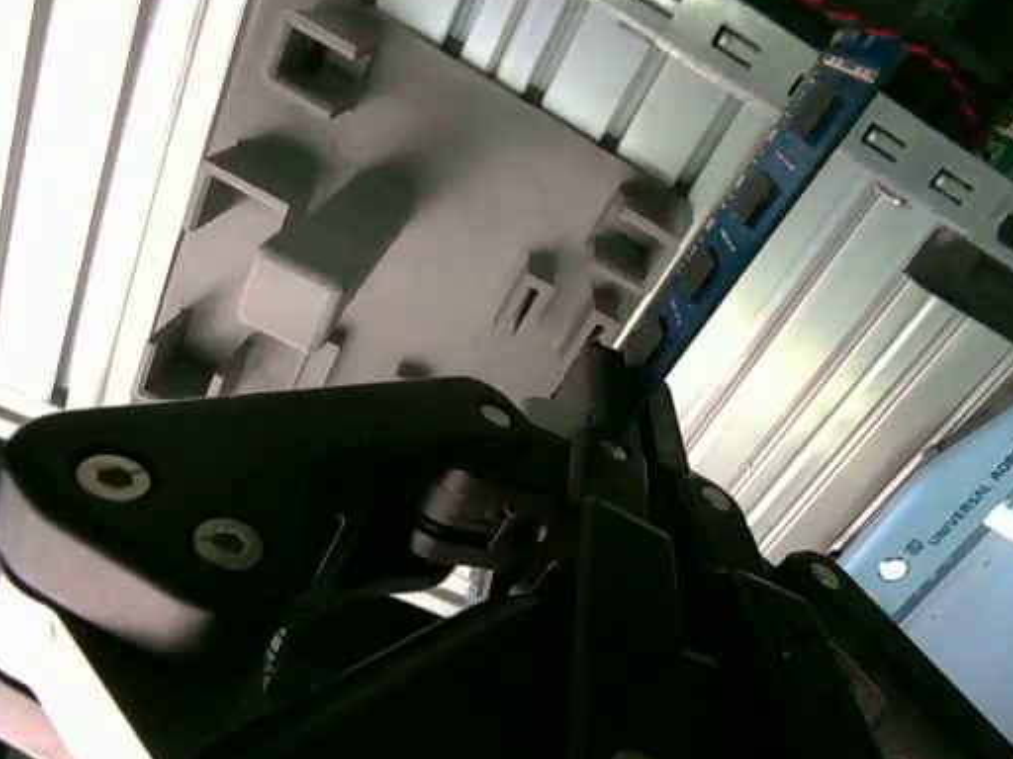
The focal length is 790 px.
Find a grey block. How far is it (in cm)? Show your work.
Position in the image: (323, 48)
Edge pixels: (278, 37), (367, 69)
Span in the image = sqrt((367 - 278)**2 + (69 - 37)**2) = 95 px
Physical span ~ 3.9 cm
Distance from the camera = focal length * physical span / span in the image = 790 * 3.9 / 95 = 32.4 cm
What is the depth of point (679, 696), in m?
0.078
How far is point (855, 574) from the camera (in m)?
0.439
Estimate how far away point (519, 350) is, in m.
0.402
